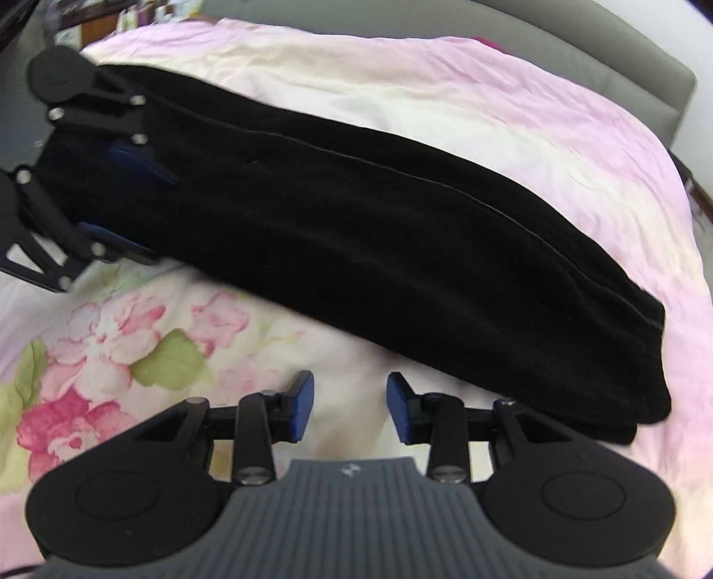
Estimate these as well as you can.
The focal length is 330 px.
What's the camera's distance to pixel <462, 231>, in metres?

It's about 0.236 metres away.

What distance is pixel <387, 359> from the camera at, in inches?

The depth is 7.1 inches.

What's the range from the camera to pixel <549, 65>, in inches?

Depth: 25.3 inches.

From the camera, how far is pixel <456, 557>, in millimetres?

36 millimetres, roughly.

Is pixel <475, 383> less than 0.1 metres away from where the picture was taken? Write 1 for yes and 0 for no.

0

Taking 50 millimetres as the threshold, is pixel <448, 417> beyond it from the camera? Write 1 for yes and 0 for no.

1

